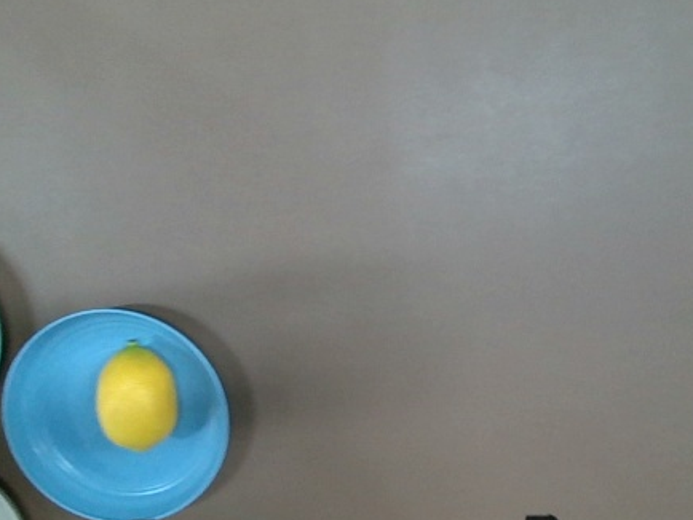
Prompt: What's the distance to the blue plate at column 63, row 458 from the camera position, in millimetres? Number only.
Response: 555

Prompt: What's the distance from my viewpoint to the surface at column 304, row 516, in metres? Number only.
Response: 0.560

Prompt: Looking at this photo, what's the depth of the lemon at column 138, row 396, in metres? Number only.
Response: 0.494

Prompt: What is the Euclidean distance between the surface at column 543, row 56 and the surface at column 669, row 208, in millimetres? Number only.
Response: 165

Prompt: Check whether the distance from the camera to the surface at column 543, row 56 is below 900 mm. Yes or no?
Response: Yes

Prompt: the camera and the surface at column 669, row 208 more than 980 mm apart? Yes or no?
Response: No

